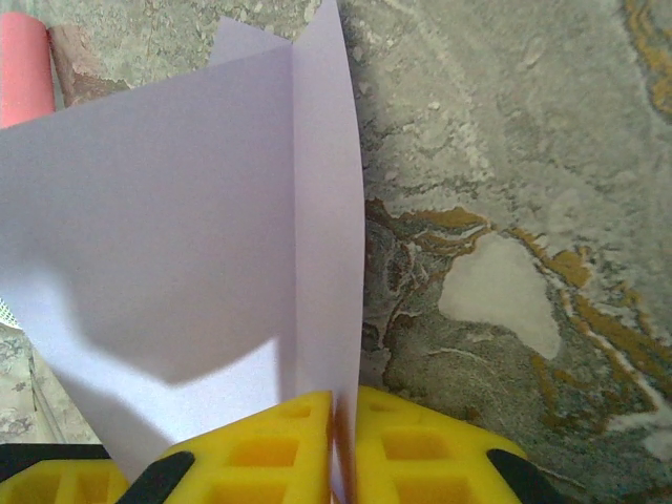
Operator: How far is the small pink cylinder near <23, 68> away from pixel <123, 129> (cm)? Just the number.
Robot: 18.9
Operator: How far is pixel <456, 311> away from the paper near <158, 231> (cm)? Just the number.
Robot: 7.9
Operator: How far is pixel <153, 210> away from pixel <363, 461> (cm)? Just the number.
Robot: 8.2
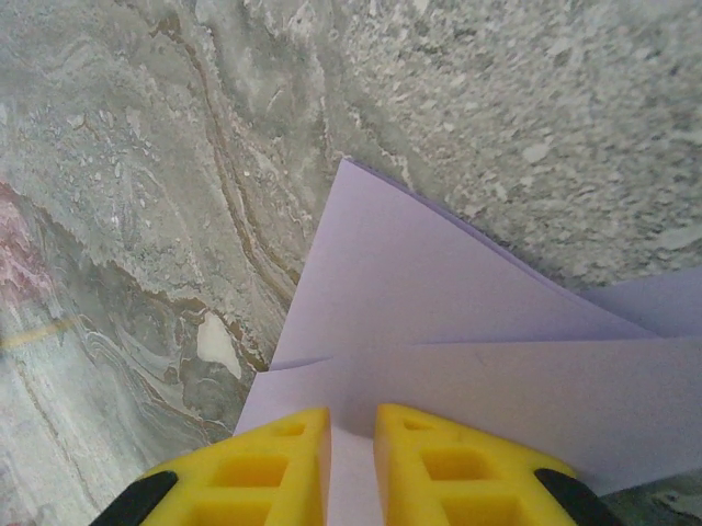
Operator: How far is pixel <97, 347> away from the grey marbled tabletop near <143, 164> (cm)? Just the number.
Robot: 9.5
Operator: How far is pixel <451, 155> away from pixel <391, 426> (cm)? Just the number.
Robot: 5.0
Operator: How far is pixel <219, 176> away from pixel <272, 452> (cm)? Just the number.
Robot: 7.3
